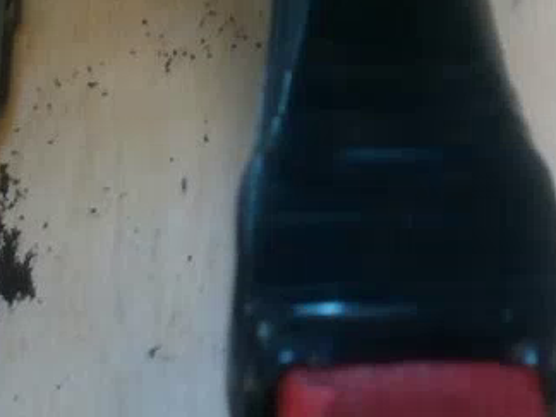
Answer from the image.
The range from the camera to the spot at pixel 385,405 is 8.4 cm.
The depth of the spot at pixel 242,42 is 33.6 cm.
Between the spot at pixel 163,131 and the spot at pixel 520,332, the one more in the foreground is the spot at pixel 520,332.
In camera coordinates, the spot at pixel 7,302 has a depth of 31.9 cm.
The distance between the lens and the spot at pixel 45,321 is 31.4 cm.
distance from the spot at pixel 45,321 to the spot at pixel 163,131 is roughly 6.8 cm
